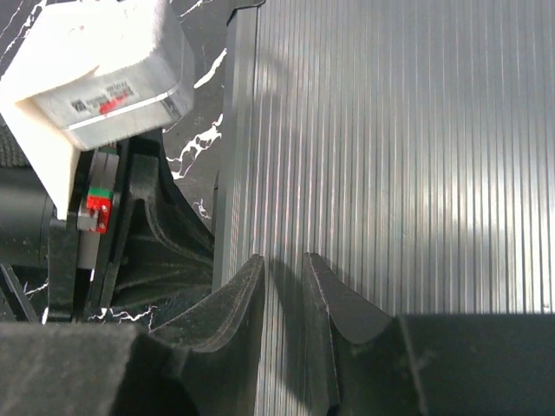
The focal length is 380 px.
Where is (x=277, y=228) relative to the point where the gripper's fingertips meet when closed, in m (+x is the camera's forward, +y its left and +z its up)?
(0.014, 0.003, 0.012)

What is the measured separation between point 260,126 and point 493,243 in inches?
4.16

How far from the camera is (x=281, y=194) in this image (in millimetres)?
163

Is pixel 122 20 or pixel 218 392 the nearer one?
pixel 218 392

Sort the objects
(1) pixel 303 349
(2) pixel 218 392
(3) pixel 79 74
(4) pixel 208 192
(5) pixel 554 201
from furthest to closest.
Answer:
(4) pixel 208 192
(1) pixel 303 349
(5) pixel 554 201
(3) pixel 79 74
(2) pixel 218 392

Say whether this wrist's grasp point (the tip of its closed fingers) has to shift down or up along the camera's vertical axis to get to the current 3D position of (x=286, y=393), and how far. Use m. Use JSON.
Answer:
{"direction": "down", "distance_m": 0.057}

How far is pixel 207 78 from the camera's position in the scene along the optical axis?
0.31 metres

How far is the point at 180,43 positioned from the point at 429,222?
0.349 ft

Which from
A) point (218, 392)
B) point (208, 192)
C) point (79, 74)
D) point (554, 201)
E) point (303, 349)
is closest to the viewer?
point (218, 392)

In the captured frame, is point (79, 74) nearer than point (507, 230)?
Yes

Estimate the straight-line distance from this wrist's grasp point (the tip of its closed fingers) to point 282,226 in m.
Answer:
0.02

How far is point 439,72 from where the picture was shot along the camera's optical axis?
0.475ft

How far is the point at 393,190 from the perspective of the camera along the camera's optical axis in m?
0.14

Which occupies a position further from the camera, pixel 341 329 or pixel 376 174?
pixel 376 174

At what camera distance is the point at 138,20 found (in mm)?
102

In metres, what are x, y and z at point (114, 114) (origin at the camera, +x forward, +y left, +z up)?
(0.112, 0.048, 0.027)

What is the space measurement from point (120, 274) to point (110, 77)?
0.12 metres

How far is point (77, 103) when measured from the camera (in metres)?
0.11

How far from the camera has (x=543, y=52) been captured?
5.19 inches

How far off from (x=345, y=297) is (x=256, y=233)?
77 millimetres

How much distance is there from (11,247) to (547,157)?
0.680 feet

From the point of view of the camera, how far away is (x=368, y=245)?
0.15 metres

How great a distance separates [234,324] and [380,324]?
32 mm

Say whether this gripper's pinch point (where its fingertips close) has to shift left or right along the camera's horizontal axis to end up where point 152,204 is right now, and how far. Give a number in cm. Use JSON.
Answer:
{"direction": "left", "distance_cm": 5.3}

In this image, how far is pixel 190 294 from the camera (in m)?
0.29

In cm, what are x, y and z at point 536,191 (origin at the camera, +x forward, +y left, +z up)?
(12.6, -8.9, 0.6)

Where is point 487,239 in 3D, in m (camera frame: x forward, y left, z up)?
(0.131, -0.075, -0.011)
